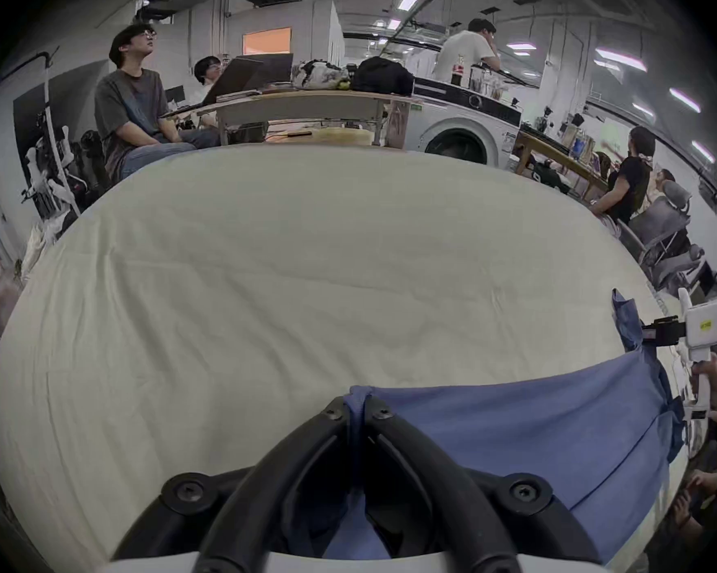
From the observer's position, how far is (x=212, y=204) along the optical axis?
319mm

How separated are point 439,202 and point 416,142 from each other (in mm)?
755

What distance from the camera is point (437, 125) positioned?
85.2 cm

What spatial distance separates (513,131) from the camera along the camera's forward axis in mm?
815

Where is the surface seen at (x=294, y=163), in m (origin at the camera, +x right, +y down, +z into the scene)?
(-0.147, -0.286, 0.477)

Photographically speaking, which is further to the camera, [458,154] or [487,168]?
[458,154]

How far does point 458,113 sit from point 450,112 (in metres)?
0.035

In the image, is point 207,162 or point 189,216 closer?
point 189,216

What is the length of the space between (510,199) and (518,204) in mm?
24

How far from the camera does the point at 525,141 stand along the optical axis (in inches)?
33.62

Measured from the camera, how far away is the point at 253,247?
25.1cm

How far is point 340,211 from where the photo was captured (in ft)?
1.056

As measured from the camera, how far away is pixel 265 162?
47.9 centimetres

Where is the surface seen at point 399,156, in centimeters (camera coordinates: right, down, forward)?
(12.1, -38.1, 60.6)

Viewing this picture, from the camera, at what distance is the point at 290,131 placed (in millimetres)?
1304

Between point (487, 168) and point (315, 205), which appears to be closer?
point (315, 205)

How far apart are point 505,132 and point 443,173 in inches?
29.63

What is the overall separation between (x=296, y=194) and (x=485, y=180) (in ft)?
1.775

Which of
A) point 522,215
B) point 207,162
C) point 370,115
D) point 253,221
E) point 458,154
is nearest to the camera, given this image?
point 253,221

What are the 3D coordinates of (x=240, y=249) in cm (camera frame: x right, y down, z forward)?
(-13.7, -4.4, 24.7)

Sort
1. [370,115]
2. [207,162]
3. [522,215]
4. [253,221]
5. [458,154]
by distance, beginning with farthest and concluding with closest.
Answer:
[458,154] > [370,115] > [207,162] > [522,215] > [253,221]

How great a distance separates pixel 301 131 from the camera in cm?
130.9

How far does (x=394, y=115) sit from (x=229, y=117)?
29.76 inches
